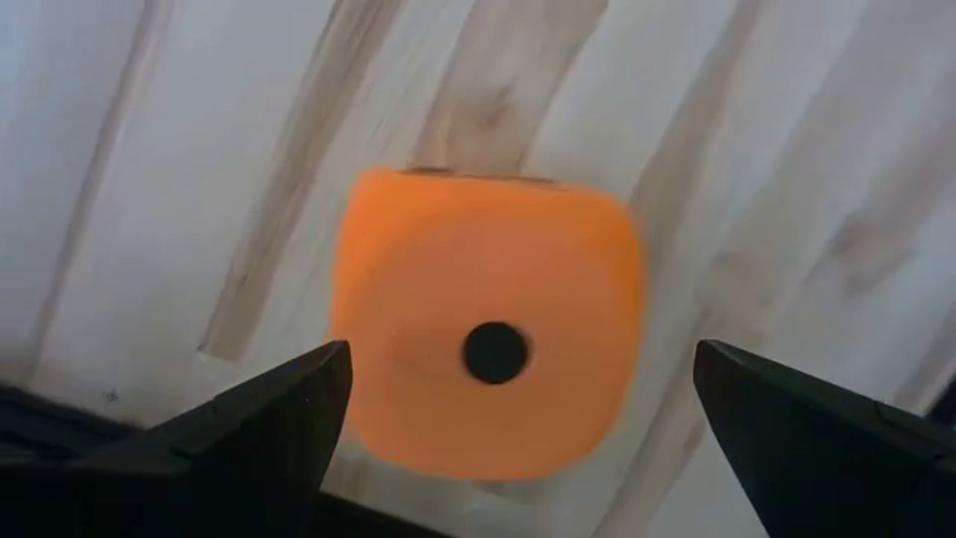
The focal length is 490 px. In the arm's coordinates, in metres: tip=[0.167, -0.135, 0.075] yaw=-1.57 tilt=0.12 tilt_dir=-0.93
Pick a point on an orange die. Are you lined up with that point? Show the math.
Orange die: pixel (486, 313)
Going straight down, the gripper lands at: (519, 339)
Offset right in the image ~ -0.008 m
Offset up in the image ~ 0.007 m
Image right, in the arm's axes = (cos(yaw), sin(yaw)) = (cos(-1.57), sin(-1.57)) = (0.001, -1.000)
Image up, in the arm's axes = (-sin(yaw), cos(yaw)) = (1.000, 0.001)
Move = offset right * image right + offset up * image up = -0.008 * (0.001, -1.000) + 0.007 * (1.000, 0.001) = (0.007, 0.008) m
Goal = tip + move = (0.167, -0.135) + (0.007, 0.008) = (0.174, -0.127) m
Length of the move = sqrt(0.007**2 + 0.008**2) = 0.011 m
Lined up (within 0.02 m)? 0.011 < 0.02, so yes
